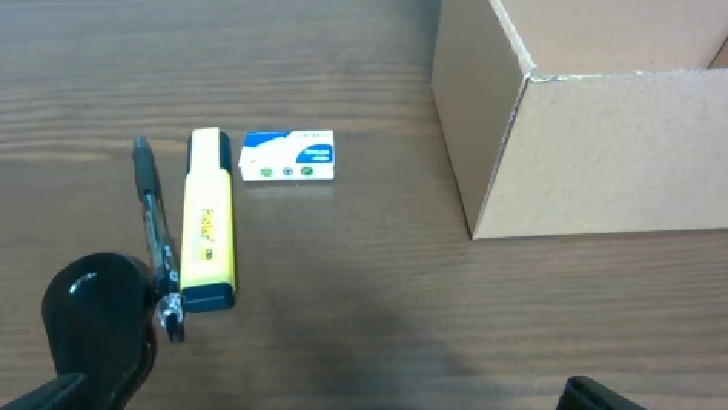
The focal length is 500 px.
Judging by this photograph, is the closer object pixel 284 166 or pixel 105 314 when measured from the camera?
pixel 105 314

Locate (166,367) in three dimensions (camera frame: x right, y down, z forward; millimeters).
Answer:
(-87, 72, 211)

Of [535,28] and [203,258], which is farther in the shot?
[535,28]

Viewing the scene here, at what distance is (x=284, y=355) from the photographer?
0.714 feet

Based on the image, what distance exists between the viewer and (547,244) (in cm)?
26.3

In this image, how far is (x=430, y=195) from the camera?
0.926ft

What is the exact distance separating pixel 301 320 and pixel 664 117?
0.172 m

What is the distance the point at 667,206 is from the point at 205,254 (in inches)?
8.80

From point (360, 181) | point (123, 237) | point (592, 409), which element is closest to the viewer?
point (592, 409)

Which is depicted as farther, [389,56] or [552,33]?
[389,56]

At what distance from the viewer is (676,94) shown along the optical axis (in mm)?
198

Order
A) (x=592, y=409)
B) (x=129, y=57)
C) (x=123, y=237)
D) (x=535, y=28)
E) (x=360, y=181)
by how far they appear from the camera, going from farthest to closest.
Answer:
(x=129, y=57)
(x=535, y=28)
(x=360, y=181)
(x=123, y=237)
(x=592, y=409)

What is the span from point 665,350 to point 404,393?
11.8cm

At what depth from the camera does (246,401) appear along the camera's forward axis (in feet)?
0.668

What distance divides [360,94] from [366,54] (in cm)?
4.6

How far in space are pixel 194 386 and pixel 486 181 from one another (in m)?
0.158

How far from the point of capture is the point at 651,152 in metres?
0.221

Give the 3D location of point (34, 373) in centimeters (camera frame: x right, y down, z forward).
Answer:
(-14.6, 7.5, 20.6)

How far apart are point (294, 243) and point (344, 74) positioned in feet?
0.487

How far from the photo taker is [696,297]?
0.806ft

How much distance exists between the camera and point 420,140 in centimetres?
31.1

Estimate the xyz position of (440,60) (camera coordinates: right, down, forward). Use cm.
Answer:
(4.6, -8.8, 31.4)

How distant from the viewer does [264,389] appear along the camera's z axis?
0.207m
